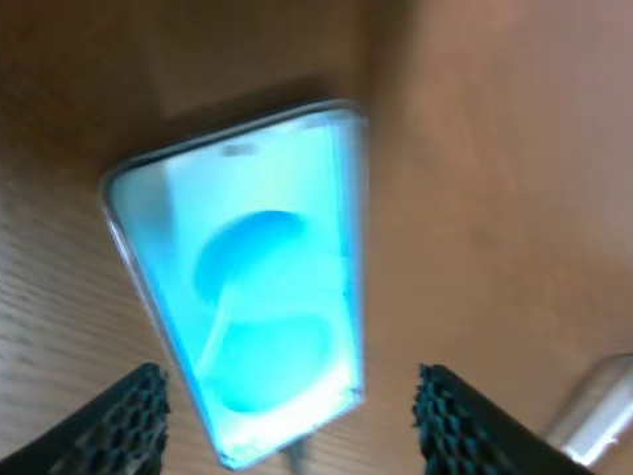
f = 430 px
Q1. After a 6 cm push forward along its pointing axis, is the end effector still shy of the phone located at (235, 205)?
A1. no

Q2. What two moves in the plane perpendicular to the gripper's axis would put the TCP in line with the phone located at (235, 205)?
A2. 1.4 cm to the left / 2.9 cm up

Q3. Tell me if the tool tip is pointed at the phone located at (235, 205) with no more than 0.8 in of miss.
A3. no

